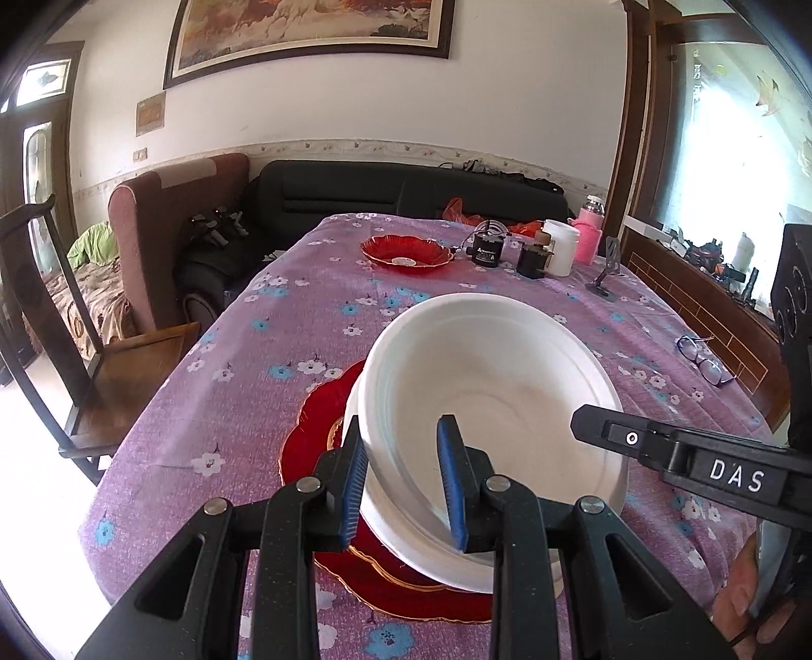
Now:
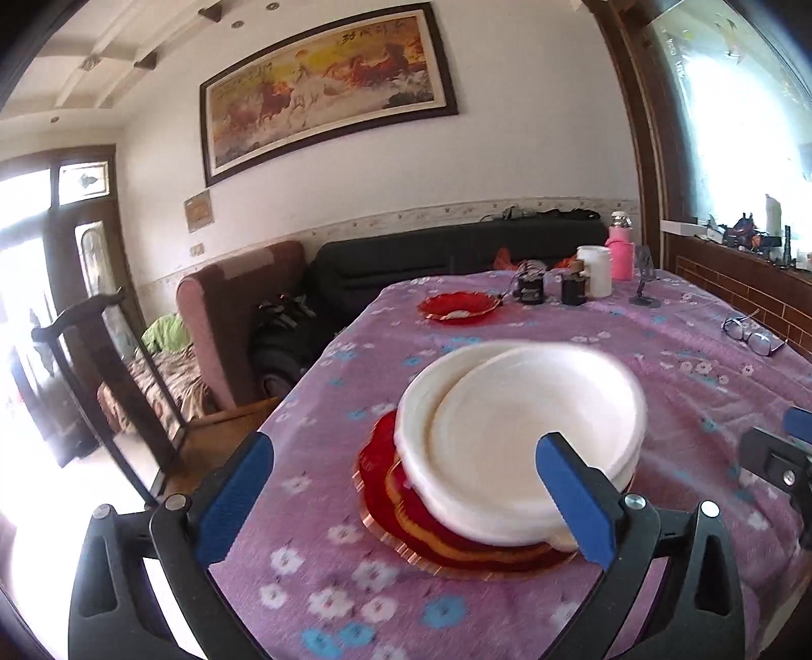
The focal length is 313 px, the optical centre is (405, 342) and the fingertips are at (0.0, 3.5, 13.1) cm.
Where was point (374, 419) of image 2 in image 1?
[301, 380]
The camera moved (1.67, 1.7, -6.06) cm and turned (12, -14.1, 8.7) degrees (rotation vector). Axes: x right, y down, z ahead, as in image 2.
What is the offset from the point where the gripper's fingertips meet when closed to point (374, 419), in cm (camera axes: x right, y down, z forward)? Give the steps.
Same point in image 1: (301, 380)
Lens distortion: small
Without the rotation = (301, 380) rotated by (-12, 14.1, -8.7) degrees = (390, 456)
Disparity in y = 456 - 419 = 37 px
Pixels from centre = 456 - 342 = 114 px
Depth = (focal length × move down - pixels from centre × move ahead) / disparity = (313 × 1.7 - 114 × (-6.06)) / 37 = (532.1 - (-690.84)) / 37 = 1222.94 / 37 = 33.1 cm
Right of the camera ≈ -3.3 cm
Down from the camera ≈ 8.3 cm
Offset = (right, down, depth) - fingertips = (-3.3, 8.3, 33.1) - (0.0, 3.5, 13.1) = (-3.3, 4.8, 20.0) cm
Would the fingertips close on that exact spot? no
